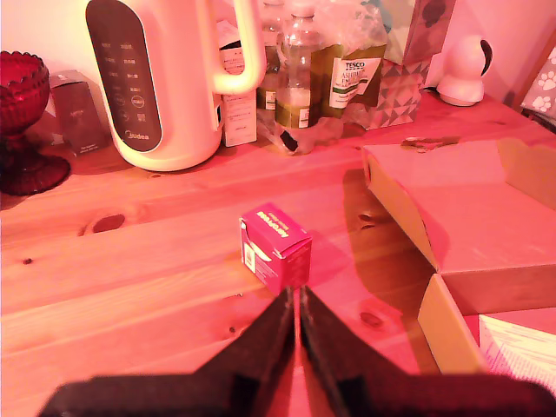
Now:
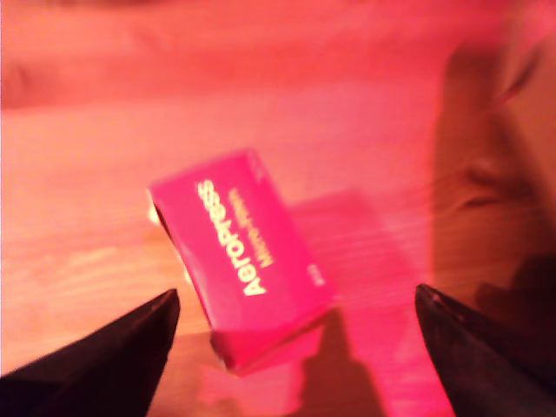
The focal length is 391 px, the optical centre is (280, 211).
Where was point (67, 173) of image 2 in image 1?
[180, 240]
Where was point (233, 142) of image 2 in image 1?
hidden
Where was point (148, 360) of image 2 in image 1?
on the gripper
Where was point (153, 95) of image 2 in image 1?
[210, 206]
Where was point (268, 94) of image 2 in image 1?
[264, 199]
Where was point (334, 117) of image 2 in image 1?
[297, 204]
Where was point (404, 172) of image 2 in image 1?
[333, 220]
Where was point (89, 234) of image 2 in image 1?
[197, 260]
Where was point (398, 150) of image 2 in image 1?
[328, 212]
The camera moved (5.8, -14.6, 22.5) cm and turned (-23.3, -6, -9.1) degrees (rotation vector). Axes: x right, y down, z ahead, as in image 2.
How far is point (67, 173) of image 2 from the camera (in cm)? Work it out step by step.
Same point in image 1: (180, 240)
Lens distortion: small
Corrected for the turn = (180, 240) rotated by (23.3, 6, 9.1) degrees = (228, 64)
Parallax in x = 228 − 67 = 161 px
Pixels from centre = 228 − 280 = -52 px
Depth = (focal length × move right − pixels from centre × move ahead) ÷ parallax = (391 × 5.8 − (-52) × 22.5) ÷ 161 = (2267.8 − (-1170)) ÷ 161 = 3437.8 ÷ 161 = 21.4 cm
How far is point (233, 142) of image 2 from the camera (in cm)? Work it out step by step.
Same point in image 1: hidden, so can't triangulate
Depth by eye ≈ 23.2 cm
